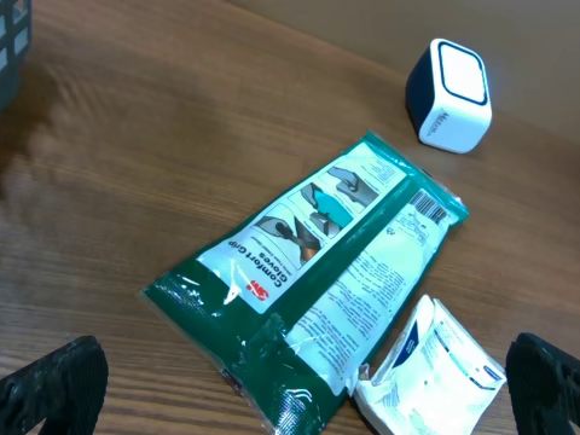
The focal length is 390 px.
The distance from the camera to the spot at pixel [439, 349] is 28 cm.
The z-distance from the camera to the spot at pixel [76, 404] is 9 cm.
In the real scene, the spot at pixel [405, 209] and the spot at pixel [270, 378] are separated by 21 cm, point to point.
Ranking the spot at pixel [405, 209] and the spot at pixel [569, 42] by depth, the farther comes out as the spot at pixel [569, 42].
Comparing the spot at pixel [538, 326] with the spot at pixel [270, 378], the object at greater depth is the spot at pixel [538, 326].
From the viewpoint of this photo, the spot at pixel [73, 384] is 8 cm away.
From the spot at pixel [76, 404] to the spot at pixel [569, 42] it is 72 cm.
